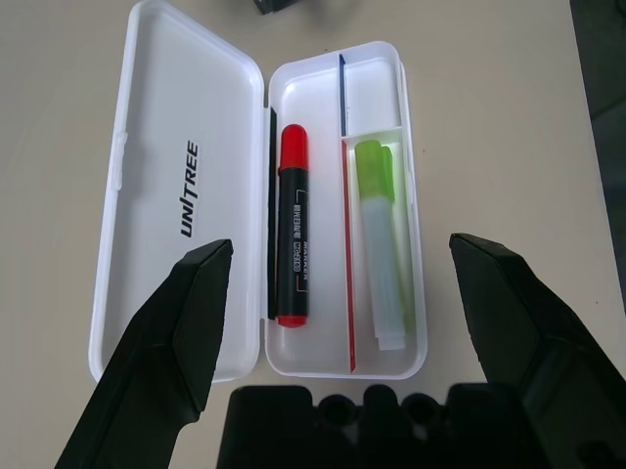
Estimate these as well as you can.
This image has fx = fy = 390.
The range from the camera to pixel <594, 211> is 18.4 cm.
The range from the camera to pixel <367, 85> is 23.7 cm.
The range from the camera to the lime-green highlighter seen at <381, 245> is 20.0 cm.
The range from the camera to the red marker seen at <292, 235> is 21.6 cm.
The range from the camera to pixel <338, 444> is 6.0 cm.
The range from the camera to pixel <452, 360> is 18.8 cm.
